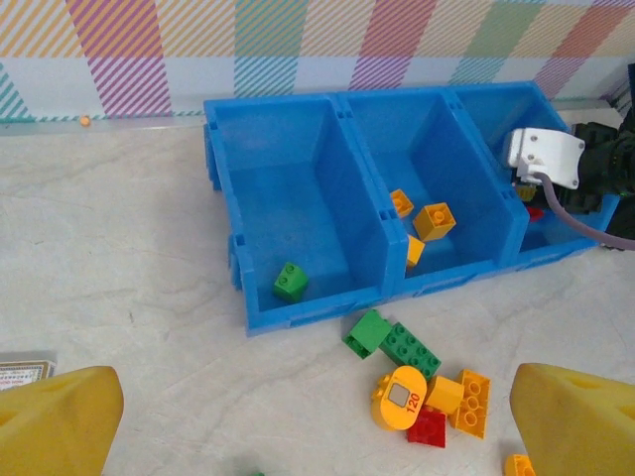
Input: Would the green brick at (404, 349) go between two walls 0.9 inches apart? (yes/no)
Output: no
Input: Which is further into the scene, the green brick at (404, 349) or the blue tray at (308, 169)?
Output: the blue tray
